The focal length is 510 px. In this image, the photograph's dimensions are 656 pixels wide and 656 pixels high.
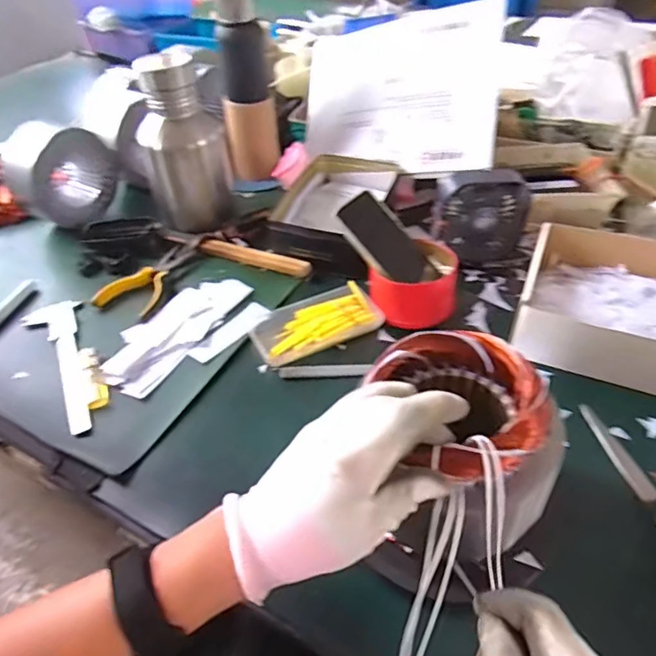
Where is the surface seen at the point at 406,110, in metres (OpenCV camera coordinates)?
(0.123, -0.343, 0.807)

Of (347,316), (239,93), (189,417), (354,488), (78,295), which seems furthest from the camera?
(239,93)

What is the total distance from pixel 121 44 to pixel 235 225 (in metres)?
1.01

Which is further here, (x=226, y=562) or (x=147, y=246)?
(x=147, y=246)

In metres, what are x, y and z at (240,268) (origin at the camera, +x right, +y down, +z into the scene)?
(-0.124, -0.084, 0.715)

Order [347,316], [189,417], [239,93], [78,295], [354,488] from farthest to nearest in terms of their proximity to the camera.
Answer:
[239,93] > [78,295] > [347,316] > [189,417] > [354,488]

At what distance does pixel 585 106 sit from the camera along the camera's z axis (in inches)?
41.40

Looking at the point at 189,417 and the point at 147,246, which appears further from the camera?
the point at 147,246

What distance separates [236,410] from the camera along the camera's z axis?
1.822ft

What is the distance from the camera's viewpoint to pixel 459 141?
2.471ft

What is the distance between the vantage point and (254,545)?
292mm

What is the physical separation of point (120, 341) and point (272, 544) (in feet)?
1.34

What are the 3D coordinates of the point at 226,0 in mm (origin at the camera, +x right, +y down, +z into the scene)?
(-154, -494, 766)

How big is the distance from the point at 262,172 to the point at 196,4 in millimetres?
866

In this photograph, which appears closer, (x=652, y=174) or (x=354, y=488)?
(x=354, y=488)

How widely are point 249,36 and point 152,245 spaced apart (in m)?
0.36

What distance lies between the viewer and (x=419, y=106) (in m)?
0.79

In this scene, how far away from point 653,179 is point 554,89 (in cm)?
34.9

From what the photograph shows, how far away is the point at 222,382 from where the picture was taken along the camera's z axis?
1.871ft

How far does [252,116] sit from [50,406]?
57.3 centimetres

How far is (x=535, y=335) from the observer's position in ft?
1.78

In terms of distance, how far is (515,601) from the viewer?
30.8 centimetres

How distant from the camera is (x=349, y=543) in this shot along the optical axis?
29.1cm
